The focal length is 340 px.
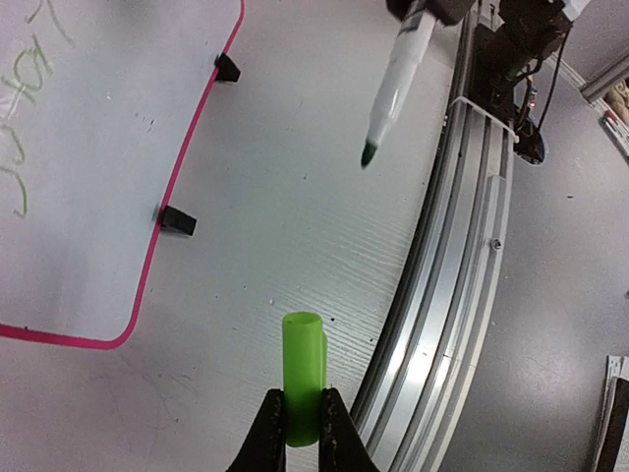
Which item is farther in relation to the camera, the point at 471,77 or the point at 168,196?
the point at 471,77

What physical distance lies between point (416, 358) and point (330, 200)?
0.15 meters

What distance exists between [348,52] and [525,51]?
0.22m

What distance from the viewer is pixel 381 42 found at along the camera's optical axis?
368mm

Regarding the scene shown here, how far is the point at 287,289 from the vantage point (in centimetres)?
25.8

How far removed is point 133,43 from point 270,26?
22.0 cm

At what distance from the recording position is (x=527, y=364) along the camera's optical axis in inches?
10.85

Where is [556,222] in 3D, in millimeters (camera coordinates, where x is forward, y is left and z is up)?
(340, -315, 9)

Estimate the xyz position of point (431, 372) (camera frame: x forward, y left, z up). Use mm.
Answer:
(253, -107, -121)

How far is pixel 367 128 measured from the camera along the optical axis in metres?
0.32

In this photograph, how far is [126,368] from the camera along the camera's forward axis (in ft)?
0.70

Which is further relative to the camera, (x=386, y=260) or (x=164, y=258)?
(x=386, y=260)

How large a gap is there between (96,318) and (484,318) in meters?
0.31

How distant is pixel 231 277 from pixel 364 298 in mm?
109

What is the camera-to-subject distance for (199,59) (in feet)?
0.79

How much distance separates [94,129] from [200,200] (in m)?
0.12

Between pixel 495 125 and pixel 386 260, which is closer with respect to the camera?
pixel 386 260

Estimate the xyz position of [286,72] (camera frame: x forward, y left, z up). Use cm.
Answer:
(32.0, 2.0, 16.3)

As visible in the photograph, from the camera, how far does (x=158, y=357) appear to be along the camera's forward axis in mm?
222

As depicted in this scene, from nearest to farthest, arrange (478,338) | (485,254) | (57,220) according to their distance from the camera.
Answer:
(57,220) → (478,338) → (485,254)

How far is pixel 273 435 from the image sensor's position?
0.07m

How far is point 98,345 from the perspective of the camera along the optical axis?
0.17 m

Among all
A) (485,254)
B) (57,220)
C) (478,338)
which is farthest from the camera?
(485,254)
